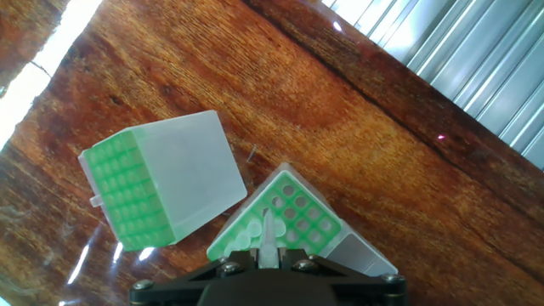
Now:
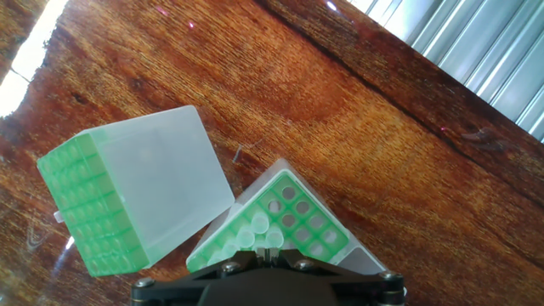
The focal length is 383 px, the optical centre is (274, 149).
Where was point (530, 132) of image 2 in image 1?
[511, 145]
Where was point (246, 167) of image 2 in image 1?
[258, 165]
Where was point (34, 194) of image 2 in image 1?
[73, 181]
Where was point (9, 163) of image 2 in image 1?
[53, 154]
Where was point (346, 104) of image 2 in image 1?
[347, 114]
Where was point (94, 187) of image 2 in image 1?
[134, 175]
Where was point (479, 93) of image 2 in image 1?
[466, 108]
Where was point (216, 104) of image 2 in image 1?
[233, 109]
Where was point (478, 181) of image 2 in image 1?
[463, 186]
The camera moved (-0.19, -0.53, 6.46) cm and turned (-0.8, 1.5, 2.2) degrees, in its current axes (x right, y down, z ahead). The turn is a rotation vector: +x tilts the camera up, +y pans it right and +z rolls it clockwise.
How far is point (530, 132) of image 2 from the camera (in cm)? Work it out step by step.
In image 1: (511, 145)
Lens distortion: small
Without the rotation = (511, 145) rotated by (0.8, -1.5, -2.2) degrees = (497, 131)
Parallax in x = 497 - 530 = -33 px
Pixels from centre = 497 - 274 = 223 px
Depth = (focal length × move right - pixels from centre × move ahead) / parallax = (383 × (-0.19) - 223 × 6.46) / (-33) = (-72.77 - 1440.58) / (-33) = -1513.35 / (-33) = 45.9 cm
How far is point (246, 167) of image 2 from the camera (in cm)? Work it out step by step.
In image 1: (258, 165)
Lens distortion: small
Without the rotation = (258, 165) rotated by (0.8, -1.5, -2.2) degrees = (248, 160)
Parallax in y = 160 - 167 = -7 px, too small to triangulate
Depth by eye ≈ 46.3 cm
